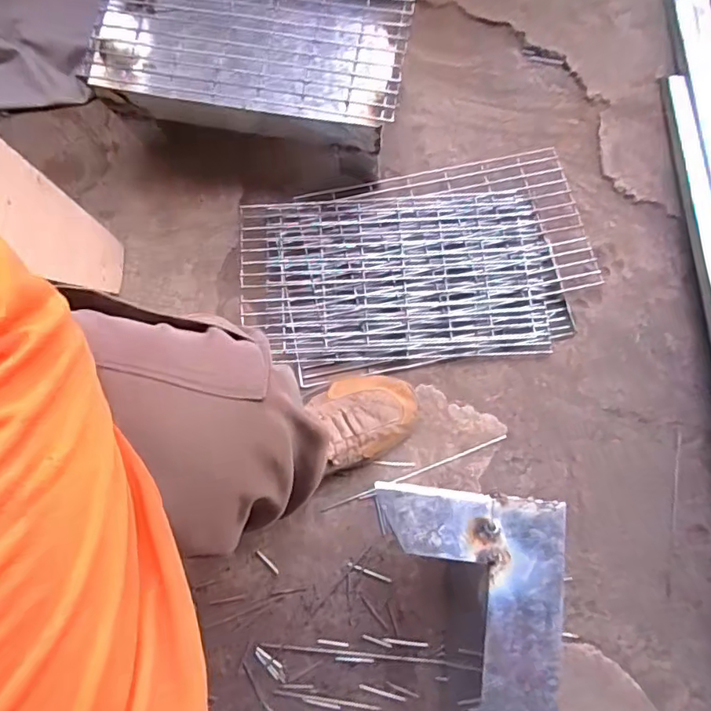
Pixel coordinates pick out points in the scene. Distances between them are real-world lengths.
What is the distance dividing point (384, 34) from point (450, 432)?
0.51 metres

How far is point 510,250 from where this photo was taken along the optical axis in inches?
29.52

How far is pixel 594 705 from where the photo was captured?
62.7 cm

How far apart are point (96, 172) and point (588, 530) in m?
0.87

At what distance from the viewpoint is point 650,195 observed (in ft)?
2.56

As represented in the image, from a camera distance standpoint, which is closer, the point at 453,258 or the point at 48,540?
the point at 48,540

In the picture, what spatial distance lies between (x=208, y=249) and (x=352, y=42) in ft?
1.10

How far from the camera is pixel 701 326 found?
72.5cm

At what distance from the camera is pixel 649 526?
66.6cm

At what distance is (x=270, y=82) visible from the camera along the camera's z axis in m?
0.67

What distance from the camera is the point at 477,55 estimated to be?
0.86 metres

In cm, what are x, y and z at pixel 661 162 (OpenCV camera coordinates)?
(44.7, -28.3, 78.5)

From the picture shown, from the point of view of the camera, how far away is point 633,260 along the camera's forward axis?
76.2 centimetres

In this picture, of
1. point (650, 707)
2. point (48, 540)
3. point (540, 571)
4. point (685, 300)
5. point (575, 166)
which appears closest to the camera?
point (48, 540)

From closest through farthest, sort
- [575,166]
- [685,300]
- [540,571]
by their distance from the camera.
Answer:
[540,571]
[685,300]
[575,166]

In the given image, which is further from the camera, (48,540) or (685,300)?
(685,300)

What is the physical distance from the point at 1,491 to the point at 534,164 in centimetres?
79.1

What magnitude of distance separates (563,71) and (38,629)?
968 millimetres

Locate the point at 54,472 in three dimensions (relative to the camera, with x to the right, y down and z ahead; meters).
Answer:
(-0.096, 0.037, 0.171)

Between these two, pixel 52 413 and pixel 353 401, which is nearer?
pixel 52 413

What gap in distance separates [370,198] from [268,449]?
596mm

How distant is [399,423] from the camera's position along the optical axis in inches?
26.26

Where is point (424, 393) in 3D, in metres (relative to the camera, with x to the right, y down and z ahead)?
(0.093, 0.051, 0.719)
